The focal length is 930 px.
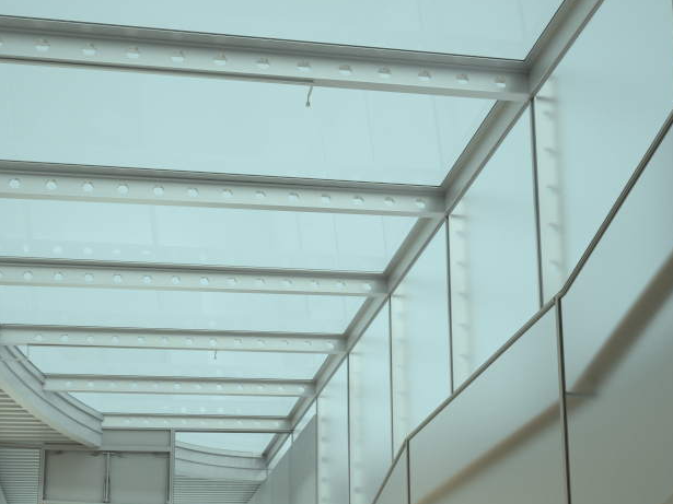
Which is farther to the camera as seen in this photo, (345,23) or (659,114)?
(345,23)

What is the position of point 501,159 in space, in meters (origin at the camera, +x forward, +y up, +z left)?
(8.22, 0.68, -1.31)

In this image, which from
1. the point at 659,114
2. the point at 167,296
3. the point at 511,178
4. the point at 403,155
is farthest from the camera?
the point at 167,296

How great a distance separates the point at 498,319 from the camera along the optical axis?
7735 millimetres

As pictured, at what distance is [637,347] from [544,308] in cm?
62

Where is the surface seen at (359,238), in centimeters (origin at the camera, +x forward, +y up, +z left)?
(1004, 11, -23)

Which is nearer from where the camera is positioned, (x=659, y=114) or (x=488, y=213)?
(x=659, y=114)

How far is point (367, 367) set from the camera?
11.3 meters

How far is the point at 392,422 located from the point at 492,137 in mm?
3125

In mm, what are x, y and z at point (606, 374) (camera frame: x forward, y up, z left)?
(2875, -357, -809)

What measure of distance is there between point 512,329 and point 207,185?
306 centimetres

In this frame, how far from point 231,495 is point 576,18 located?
30.6 ft

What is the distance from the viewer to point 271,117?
8.13 metres

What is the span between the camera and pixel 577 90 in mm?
7111

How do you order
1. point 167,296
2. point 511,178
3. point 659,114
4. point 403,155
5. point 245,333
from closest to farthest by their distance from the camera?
point 659,114 → point 511,178 → point 403,155 → point 167,296 → point 245,333

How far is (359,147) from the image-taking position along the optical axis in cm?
861

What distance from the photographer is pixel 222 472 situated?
14.5 meters

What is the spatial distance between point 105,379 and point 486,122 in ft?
22.5

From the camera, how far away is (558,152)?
7217 mm

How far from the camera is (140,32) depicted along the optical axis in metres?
7.12

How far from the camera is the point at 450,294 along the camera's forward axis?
350 inches

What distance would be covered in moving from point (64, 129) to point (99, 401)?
6.82m

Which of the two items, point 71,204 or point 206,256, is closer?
point 71,204
